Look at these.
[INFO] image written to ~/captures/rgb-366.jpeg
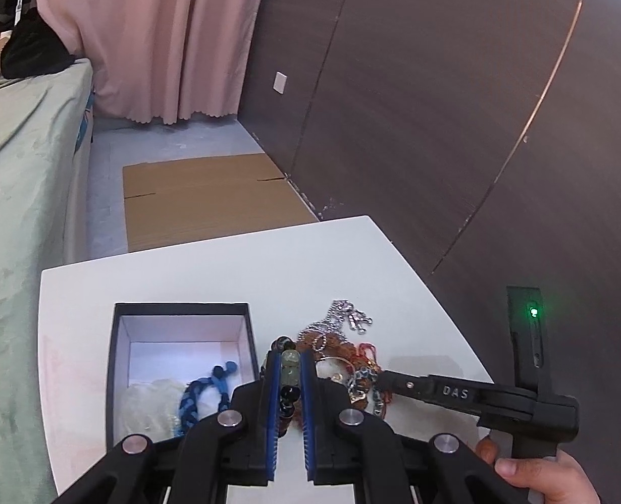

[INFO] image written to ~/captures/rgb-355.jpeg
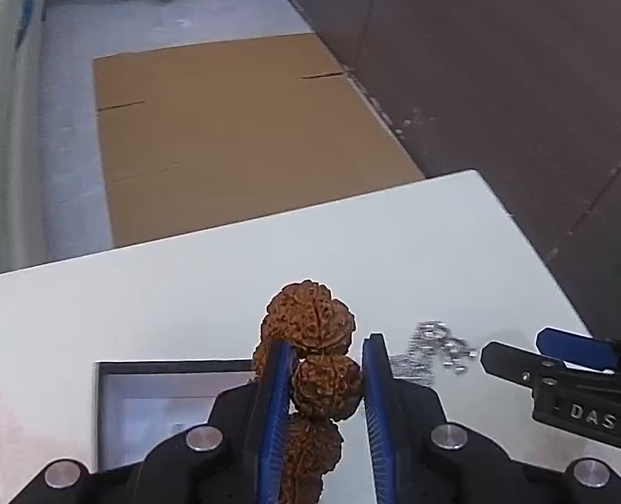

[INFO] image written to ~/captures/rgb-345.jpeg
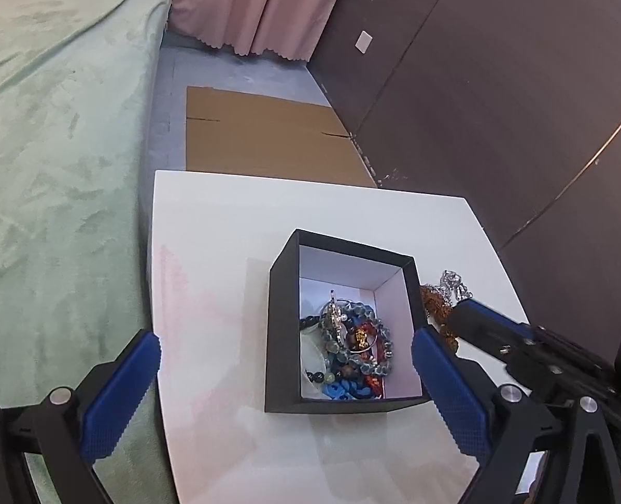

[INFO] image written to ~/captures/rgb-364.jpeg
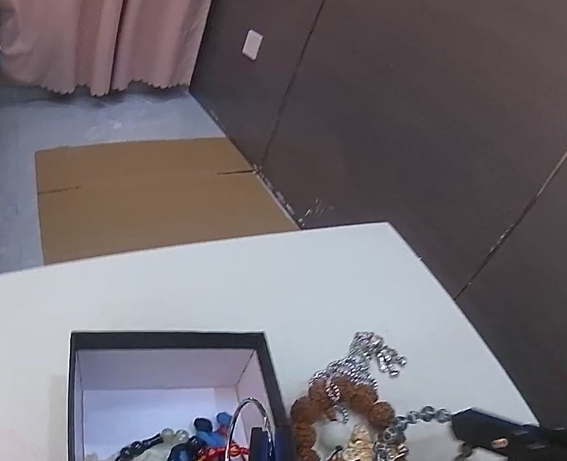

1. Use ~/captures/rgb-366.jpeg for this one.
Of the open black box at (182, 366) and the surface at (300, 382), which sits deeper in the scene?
the open black box at (182, 366)
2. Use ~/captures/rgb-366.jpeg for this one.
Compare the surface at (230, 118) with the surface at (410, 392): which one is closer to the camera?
the surface at (410, 392)
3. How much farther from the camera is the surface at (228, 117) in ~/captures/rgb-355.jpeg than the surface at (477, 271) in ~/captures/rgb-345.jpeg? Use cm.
71.6 cm
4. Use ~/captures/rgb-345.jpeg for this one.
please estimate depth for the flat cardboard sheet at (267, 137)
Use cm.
110.8 cm
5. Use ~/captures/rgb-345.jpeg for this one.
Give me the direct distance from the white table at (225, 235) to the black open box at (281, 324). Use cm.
10.1 cm
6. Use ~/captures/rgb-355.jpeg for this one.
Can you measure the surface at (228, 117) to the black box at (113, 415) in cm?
97.1 cm
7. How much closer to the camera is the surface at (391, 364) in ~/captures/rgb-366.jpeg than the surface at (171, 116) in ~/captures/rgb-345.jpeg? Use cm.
69.1 cm
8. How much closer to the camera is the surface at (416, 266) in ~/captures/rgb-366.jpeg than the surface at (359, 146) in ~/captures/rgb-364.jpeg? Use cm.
13.8 cm
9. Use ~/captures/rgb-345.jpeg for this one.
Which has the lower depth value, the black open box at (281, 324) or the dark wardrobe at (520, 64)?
the black open box
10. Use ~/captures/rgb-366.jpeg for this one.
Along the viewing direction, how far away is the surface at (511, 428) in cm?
15.2 cm
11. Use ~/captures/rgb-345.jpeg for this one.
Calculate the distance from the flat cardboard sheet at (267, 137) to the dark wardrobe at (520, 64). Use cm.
89.4 cm
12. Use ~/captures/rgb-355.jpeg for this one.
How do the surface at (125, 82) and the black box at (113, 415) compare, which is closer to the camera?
the black box at (113, 415)
